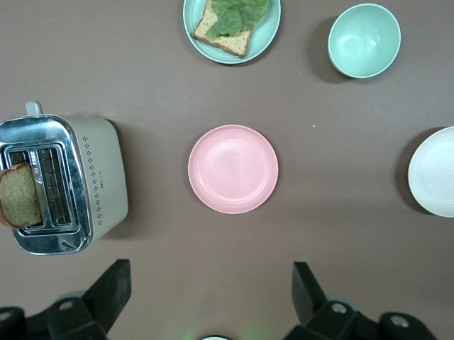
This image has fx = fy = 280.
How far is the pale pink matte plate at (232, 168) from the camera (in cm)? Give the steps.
Physical size ≈ 19.9 cm
Edge pixels: (188, 169), (277, 169)
Size in pixels = 277 − 188 = 89 px
Distance from the camera = focal length × physical size / size in pixels = 280 × 19.9 / 89 = 62.6 cm
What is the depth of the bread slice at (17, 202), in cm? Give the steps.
Physical size ≈ 10.3 cm
Edge pixels: (10, 167), (22, 226)
Size in pixels = √((22 − 10)² + (226 − 167)²) = 60 px
Distance from the camera = focal length × physical size / size in pixels = 280 × 10.3 / 60 = 48.1 cm
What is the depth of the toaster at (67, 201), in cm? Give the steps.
Physical size ≈ 24.6 cm
Edge pixels: (52, 115), (76, 251)
Size in pixels = √((76 − 52)² + (251 − 115)²) = 138 px
Distance from the camera = focal length × physical size / size in pixels = 280 × 24.6 / 138 = 49.9 cm
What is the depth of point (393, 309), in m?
0.658
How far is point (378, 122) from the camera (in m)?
0.590
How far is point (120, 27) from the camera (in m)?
0.590
